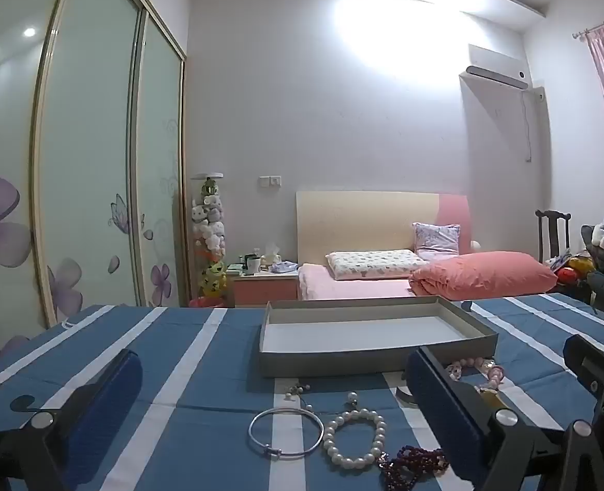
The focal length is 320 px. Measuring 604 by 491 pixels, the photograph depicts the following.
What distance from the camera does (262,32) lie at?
2284 millimetres

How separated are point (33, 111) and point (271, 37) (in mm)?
2186

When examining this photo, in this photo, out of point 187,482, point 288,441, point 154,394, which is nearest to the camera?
point 187,482

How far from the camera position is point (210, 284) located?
2.239 meters

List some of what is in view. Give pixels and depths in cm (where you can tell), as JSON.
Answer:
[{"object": "pink bed", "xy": [363, 289], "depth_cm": 181.5}, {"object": "empty grey tray", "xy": [376, 356], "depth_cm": 35.6}, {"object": "pearl bracelet", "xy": [332, 436]}, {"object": "silver bangle", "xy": [252, 431]}]

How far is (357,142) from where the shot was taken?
242.6cm

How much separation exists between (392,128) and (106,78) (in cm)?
209.6

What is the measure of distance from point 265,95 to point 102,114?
1453mm

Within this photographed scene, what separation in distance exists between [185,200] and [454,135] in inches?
91.95

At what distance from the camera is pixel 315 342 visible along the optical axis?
0.460 m

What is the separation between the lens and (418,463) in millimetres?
198

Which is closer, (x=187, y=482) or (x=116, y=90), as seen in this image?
(x=187, y=482)

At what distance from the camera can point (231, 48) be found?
7.495ft

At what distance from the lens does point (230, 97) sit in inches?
91.80

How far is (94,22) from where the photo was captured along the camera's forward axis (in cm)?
93.6

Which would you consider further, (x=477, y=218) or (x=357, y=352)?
(x=477, y=218)

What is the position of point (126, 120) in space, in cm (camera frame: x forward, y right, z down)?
(142.1, -92.2, -68.7)

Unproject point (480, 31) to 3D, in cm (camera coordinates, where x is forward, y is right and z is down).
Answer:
(237.1, 190.4, -224.6)
